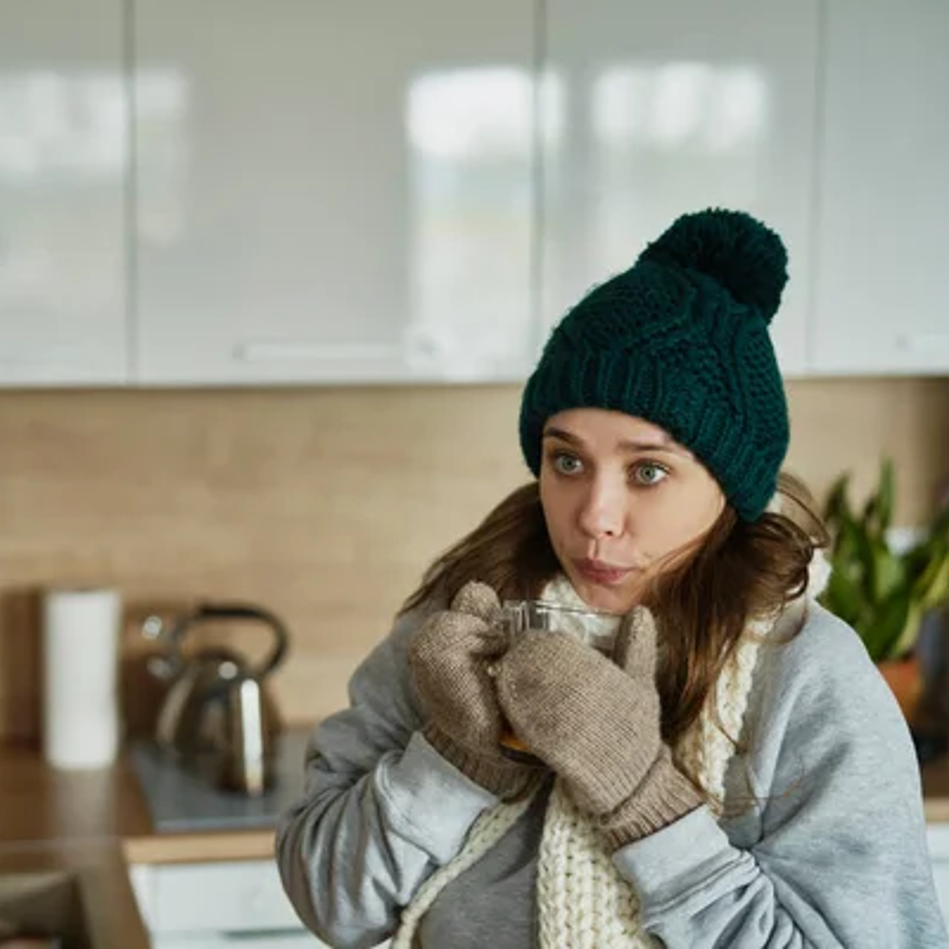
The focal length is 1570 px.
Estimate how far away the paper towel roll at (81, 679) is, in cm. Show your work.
Edges: (82, 590), (80, 770)
True span ≈ 27.5 cm
Span in pixels = √((82 − 80)² + (770 − 590)²) = 180 px
Distance from the camera = focal length × true span / span in pixels = 1570 × 27.5 / 180 = 239.9 cm
